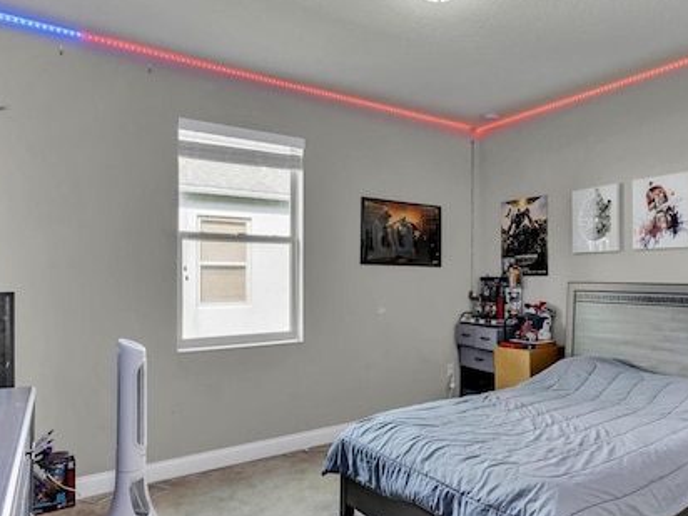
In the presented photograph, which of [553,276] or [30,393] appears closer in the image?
[30,393]

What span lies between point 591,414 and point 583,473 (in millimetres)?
932

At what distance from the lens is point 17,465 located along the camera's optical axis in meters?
1.26

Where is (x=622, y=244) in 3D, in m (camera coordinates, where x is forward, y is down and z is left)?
(3.57, -0.10, -1.99)

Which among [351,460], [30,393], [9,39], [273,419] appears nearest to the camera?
[30,393]

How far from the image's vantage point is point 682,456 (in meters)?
2.05

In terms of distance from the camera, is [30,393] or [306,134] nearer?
[30,393]

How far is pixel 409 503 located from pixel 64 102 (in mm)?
2874

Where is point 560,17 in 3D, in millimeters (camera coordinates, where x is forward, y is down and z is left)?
(2734, -1263, -1145)

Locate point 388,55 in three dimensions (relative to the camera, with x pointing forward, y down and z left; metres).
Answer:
(3.34, -1.24, -0.29)

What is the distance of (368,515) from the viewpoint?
250 centimetres

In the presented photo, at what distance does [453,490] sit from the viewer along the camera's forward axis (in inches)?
77.0

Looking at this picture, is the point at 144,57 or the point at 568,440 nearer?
the point at 568,440

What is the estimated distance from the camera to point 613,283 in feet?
11.8

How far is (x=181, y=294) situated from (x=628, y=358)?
120 inches

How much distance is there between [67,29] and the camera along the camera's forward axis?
324 centimetres

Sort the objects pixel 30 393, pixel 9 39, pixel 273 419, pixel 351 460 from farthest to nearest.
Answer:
pixel 273 419, pixel 9 39, pixel 351 460, pixel 30 393

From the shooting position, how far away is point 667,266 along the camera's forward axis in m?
3.29

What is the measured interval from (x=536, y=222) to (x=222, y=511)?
121 inches

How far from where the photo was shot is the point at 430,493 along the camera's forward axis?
204 cm

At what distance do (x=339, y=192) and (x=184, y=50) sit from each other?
4.51ft

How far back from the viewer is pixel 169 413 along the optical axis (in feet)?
11.3

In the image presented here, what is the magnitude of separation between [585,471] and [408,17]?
2.35 metres
